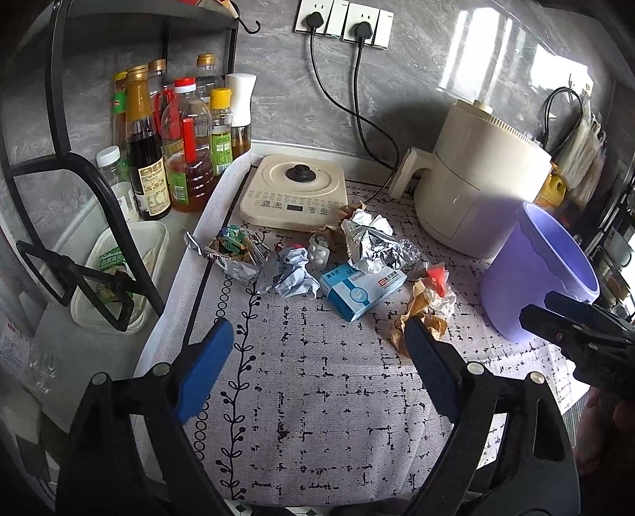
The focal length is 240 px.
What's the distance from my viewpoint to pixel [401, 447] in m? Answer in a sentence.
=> The image puts pixel [401, 447] at a depth of 0.179 meters.
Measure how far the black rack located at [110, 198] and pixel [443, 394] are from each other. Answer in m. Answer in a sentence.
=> A straight line from the black rack located at [110, 198] to pixel [443, 394] would be 0.204 meters long.
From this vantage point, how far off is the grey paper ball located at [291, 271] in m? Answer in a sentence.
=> The image puts the grey paper ball located at [291, 271] at a depth of 0.263 meters.
